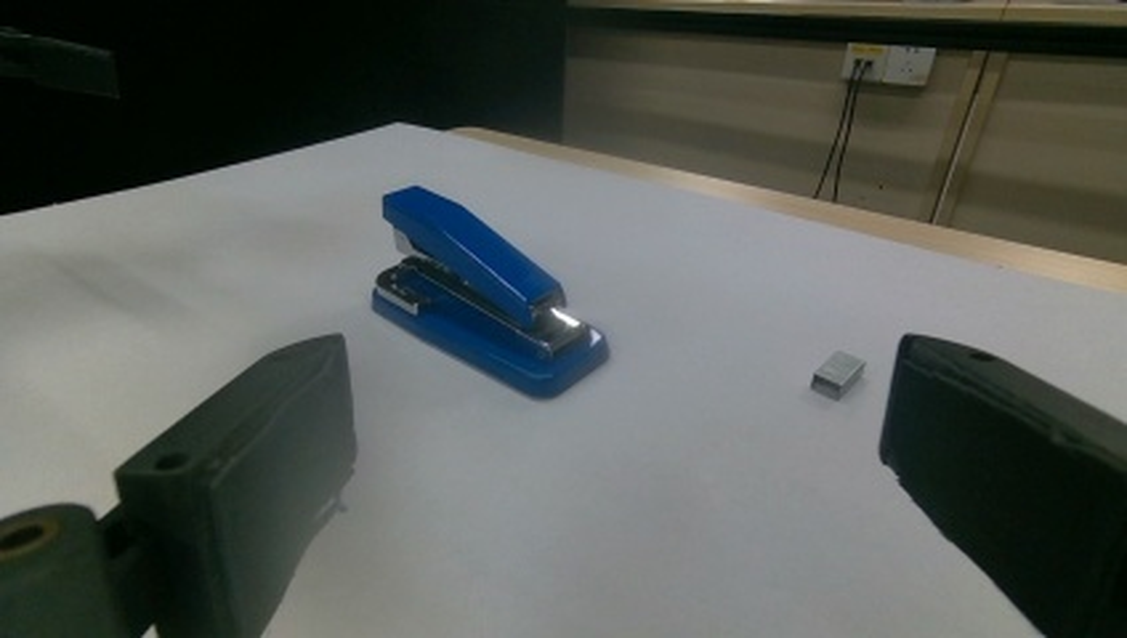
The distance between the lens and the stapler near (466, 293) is 278 mm.
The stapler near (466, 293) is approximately 57 mm in width.
